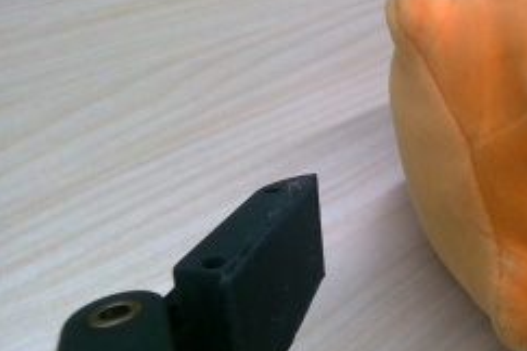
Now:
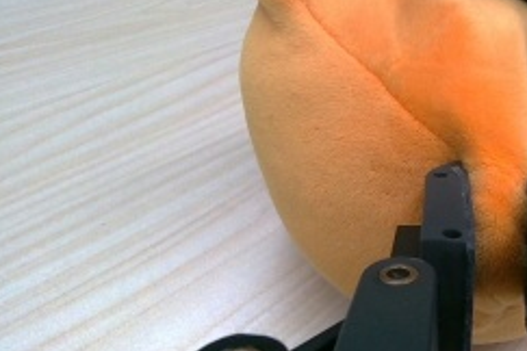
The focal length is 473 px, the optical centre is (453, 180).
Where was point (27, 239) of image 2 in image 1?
[230, 168]
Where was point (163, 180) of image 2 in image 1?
[333, 128]
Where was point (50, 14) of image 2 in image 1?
out of view
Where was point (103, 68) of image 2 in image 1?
[269, 10]
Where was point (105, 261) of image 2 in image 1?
hidden
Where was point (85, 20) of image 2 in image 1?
out of view
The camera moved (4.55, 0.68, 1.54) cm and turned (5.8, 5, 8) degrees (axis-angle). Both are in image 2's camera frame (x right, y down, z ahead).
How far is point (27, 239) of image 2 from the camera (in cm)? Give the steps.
Same point in image 1: (230, 168)
Lens distortion: too large to triangulate
Estimated depth ≈ 16.5 cm
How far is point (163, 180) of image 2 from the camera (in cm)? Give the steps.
Same point in image 1: (333, 128)
Lens distortion: small
Corrected for the turn = (333, 128) rotated by (-5.8, -5, -8) degrees = (286, 196)
Disparity in x = 286 − 163 = 123 px
Pixels from centre = 286 − 453 = -167 px
Depth = (focal length × move right − pixels from centre × move ahead) / disparity = (473 × 4.55 − (-167) × 1.54) / 123 = (2152.15 − (-257.18)) / 123 = 2409.33 / 123 = 19.6 cm
